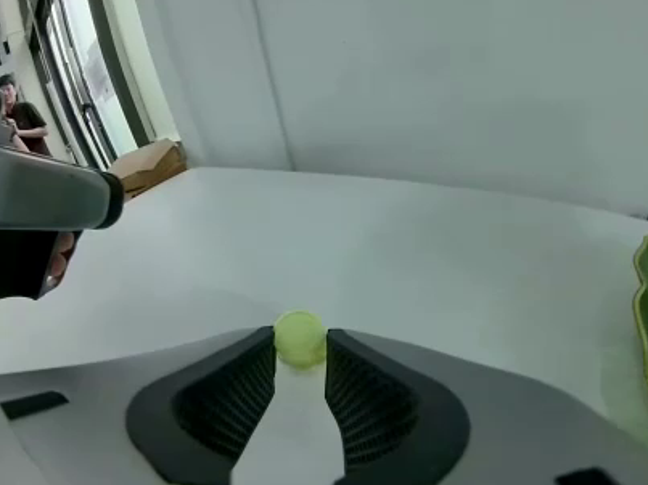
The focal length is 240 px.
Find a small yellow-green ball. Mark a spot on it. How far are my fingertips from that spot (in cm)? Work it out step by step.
Where the fingertips would meet: pixel (287, 329), depth: about 10.7 cm
Small yellow-green ball: pixel (301, 339), depth: about 8.5 cm
Ahead = object depth - fingertip depth = 8.5 - 10.7 = -2.2 cm
Right of the fingertips: about 0.6 cm
Down from the fingertips: about -0.6 cm
Distance = sqrt(ahead^2 + right^2 + down^2) = sqrt((-2.2)^2 + 0.6^2 + (-0.6)^2) = 2.4 cm
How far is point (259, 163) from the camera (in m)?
0.62
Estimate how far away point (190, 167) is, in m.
0.75
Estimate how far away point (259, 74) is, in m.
0.48
